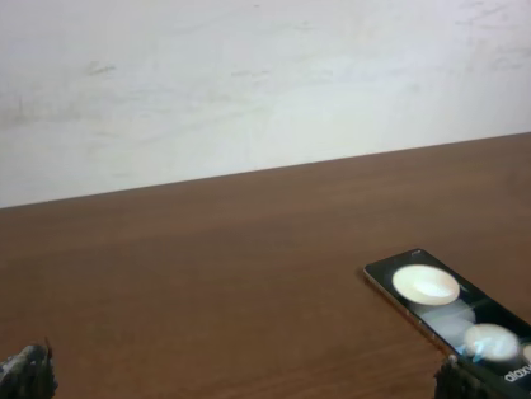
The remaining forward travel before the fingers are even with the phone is 18.8 cm.
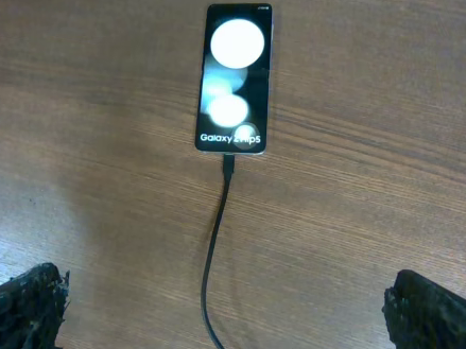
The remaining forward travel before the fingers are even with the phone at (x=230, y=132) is 25.1 cm.
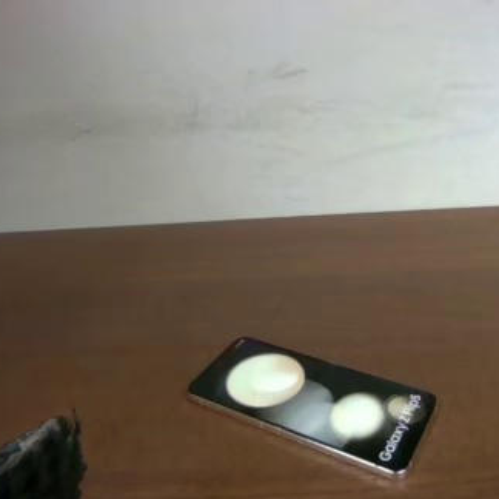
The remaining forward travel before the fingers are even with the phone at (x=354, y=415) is 18.3 cm.
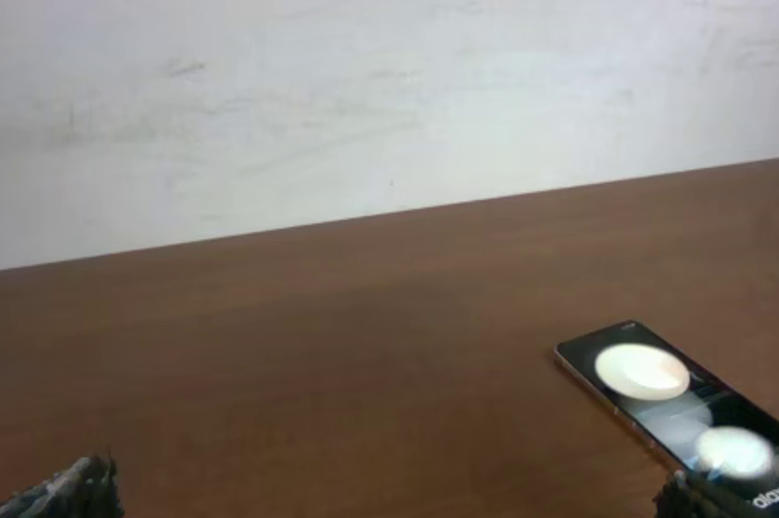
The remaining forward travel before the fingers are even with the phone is 17.9 cm.
